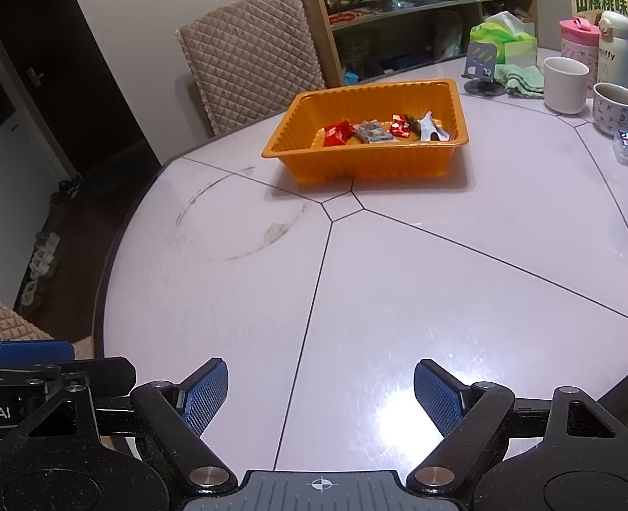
(1) Find out if the point at (354, 243) is farther than 1000 mm from the camera
Yes or no?
Solution: No.
(2) the orange tray at (373, 164) further than 390 mm from cam
Yes or no?
Solution: Yes.
(3) Does the gap between the lens and the wrapped snacks at (381, 129) exceed 300 mm? Yes or no?
Solution: Yes.
(4) Give the 3D distance separating the wrapped snacks at (381, 129) and the orange tray at (373, 164). (Unit: millimeters)
Solution: 102 mm.
(5) Say which is more distant from the camera: the point at (196, 66) or the point at (571, 60).
Solution: The point at (196, 66).
(6) Along the viewing direction, how far away is the point at (153, 99) in millimeters?
Solution: 1388 mm.
